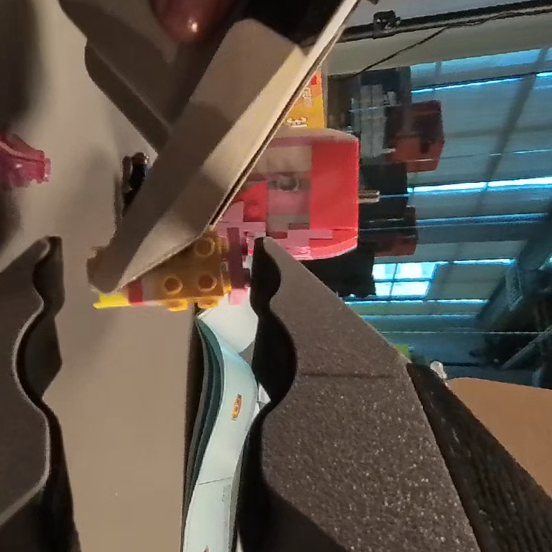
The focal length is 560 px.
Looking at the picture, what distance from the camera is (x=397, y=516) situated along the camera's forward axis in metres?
0.07

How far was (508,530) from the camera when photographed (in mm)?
73

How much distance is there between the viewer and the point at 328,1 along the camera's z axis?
0.356ft

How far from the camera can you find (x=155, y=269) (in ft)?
0.42

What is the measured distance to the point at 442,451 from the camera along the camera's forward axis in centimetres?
8.3

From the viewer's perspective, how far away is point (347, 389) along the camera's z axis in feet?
0.30

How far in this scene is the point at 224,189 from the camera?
12.2 centimetres

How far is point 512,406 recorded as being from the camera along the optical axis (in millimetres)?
556

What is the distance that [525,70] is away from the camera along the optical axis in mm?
4523
